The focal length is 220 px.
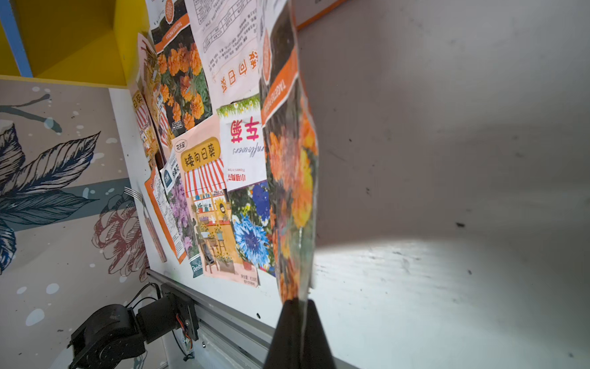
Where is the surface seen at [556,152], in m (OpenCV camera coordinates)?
(0.088, -0.010, 0.075)

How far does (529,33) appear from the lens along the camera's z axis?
7.4cm

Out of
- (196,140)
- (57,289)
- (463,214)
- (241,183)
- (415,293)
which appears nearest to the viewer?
(463,214)

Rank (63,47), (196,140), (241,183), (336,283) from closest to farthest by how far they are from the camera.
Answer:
(336,283)
(241,183)
(196,140)
(63,47)

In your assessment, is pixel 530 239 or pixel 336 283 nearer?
pixel 530 239

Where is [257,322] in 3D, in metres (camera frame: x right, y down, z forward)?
(-0.041, 0.141, 0.249)

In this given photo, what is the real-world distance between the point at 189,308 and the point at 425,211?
0.425 metres

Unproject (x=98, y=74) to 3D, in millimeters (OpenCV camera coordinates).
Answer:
(-360, -189, 412)

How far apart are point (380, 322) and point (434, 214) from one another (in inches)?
2.92

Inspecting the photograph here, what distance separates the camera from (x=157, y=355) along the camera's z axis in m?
0.707

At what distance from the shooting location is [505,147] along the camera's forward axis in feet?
0.274

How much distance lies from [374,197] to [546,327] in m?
0.079

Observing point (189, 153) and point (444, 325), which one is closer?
point (444, 325)

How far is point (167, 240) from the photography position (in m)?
0.446

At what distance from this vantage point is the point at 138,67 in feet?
1.229

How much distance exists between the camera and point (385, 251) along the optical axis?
126mm

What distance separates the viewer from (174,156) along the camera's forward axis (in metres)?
0.318

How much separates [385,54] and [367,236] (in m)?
0.090

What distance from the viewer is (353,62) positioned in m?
0.119

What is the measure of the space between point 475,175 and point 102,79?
22.25 inches

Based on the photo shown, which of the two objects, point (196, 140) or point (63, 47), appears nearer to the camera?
point (196, 140)

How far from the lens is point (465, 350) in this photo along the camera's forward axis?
106 mm

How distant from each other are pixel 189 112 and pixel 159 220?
1.040ft
